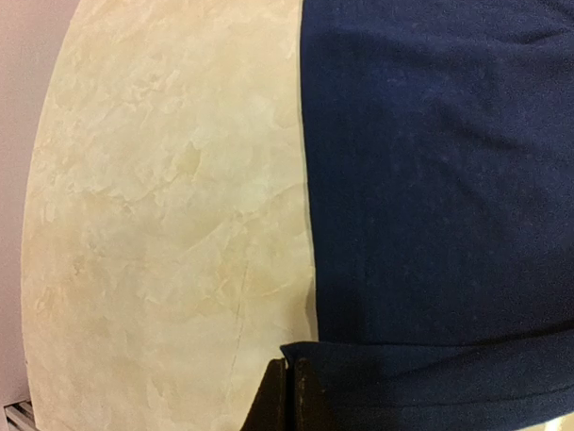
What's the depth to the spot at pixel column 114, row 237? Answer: Roughly 0.19 m
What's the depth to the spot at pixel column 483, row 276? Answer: Roughly 0.14 m
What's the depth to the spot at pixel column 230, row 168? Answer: Roughly 0.17 m
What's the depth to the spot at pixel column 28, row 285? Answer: Roughly 0.21 m
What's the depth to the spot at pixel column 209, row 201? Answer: Roughly 0.17 m
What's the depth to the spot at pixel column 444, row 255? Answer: Roughly 0.14 m
